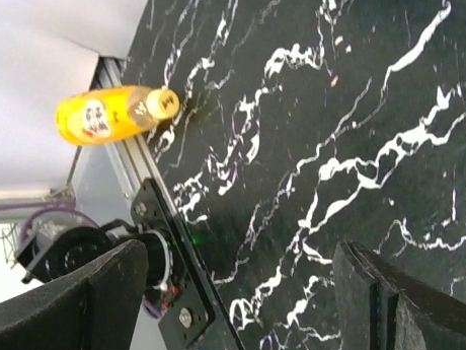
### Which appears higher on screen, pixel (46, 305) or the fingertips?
the fingertips

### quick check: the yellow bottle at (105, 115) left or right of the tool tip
left

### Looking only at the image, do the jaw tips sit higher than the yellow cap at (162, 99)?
no

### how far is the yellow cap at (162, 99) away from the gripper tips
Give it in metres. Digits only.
0.349

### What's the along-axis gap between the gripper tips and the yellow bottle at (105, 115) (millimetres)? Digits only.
300

